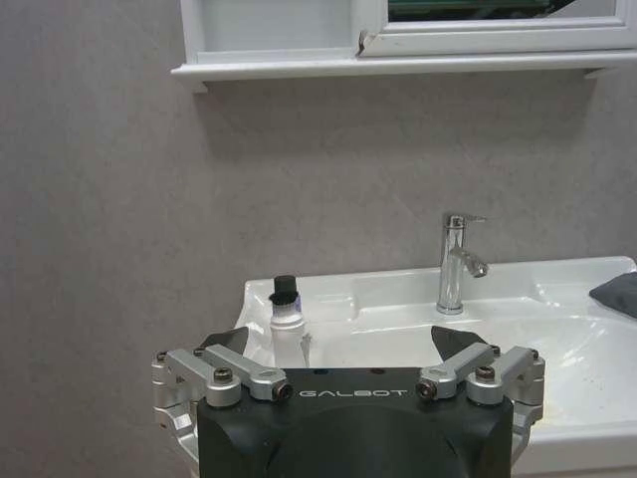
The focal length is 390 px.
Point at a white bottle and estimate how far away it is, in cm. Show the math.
Position in the image: (286, 324)
Edges: (271, 330), (305, 329)
Span in the image = √((305 - 271)² + (330 - 329)²) = 34 px
Actual span ≈ 3.7 cm
Distance from the camera = focal length · actual span / span in the image = 390 · 3.7 / 34 = 42.4 cm
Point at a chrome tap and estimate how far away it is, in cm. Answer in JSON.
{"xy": [454, 258], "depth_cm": 71.5}
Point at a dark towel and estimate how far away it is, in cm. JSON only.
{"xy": [618, 294], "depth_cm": 70.2}
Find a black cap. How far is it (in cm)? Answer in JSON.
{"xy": [284, 283], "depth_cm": 57.7}
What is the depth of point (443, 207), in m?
0.788
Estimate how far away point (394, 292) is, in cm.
78.1
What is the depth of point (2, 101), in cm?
69.5
